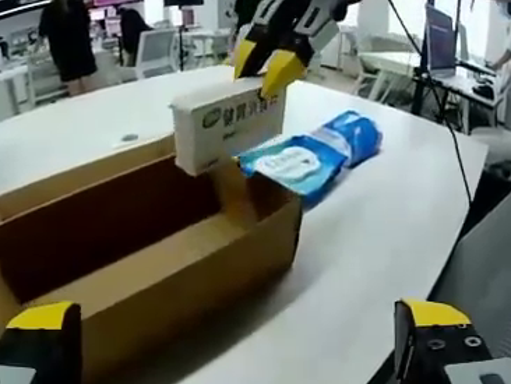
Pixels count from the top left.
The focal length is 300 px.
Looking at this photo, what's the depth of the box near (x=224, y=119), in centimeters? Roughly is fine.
Approx. 24 centimeters.
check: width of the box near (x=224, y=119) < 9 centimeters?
Yep.
